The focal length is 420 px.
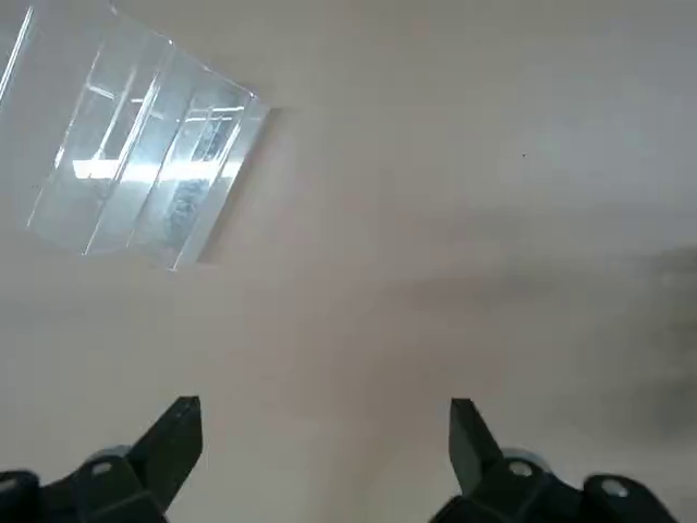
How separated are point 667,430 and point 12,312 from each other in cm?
96.9

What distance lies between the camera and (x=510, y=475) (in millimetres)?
94

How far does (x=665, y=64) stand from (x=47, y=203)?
771mm

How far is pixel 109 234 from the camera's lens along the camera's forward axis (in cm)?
51.0

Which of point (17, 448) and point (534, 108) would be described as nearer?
point (534, 108)

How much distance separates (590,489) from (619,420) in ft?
2.121

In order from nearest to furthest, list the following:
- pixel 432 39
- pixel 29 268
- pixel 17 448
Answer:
pixel 432 39
pixel 29 268
pixel 17 448

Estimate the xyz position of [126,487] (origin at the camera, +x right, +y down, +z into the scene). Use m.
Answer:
(-0.048, 0.047, 0.089)

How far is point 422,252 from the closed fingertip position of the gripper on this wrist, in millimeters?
443

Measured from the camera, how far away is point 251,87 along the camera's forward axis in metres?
0.550

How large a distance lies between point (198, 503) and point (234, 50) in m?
0.667

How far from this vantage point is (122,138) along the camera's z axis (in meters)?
0.507

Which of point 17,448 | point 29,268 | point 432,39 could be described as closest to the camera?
point 432,39

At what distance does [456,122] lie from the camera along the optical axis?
55.1cm

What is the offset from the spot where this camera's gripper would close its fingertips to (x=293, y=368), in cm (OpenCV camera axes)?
(-7.4, 9.7, 45.8)

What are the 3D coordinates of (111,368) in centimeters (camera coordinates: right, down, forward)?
(-35.4, 15.0, 62.1)

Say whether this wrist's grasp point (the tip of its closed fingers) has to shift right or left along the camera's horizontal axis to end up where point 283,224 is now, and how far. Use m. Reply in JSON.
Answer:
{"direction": "left", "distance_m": 0.083}

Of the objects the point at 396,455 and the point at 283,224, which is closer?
the point at 283,224

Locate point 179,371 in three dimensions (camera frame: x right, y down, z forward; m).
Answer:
(-0.252, 0.152, 0.620)

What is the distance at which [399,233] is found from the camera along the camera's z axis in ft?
1.894

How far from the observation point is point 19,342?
0.617 m

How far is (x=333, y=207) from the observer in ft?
1.882

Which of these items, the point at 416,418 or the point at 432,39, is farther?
the point at 416,418

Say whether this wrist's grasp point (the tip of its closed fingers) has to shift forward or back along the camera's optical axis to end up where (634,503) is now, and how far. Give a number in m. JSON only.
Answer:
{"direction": "back", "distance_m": 0.072}

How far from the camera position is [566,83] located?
1.767ft

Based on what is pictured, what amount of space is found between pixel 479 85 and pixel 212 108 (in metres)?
0.344

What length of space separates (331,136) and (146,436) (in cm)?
49.9
